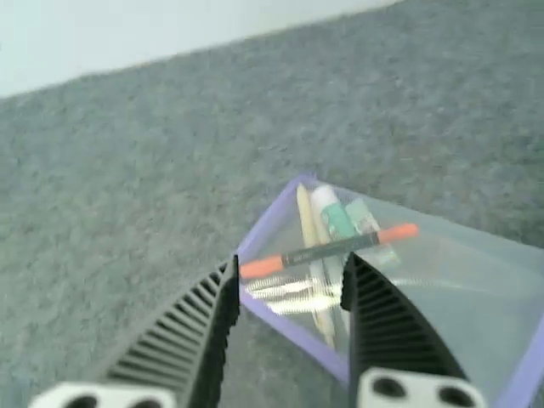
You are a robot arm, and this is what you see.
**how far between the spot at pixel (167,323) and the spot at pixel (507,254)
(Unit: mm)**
About 313 millimetres

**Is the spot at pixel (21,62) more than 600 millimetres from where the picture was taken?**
No

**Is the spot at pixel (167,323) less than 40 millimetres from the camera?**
No

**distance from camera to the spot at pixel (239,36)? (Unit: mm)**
About 471 millimetres

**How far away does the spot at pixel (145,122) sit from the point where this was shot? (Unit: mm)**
About 414 millimetres

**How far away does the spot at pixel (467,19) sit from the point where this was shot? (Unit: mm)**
About 466 millimetres

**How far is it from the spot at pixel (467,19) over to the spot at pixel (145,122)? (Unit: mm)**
About 400 millimetres

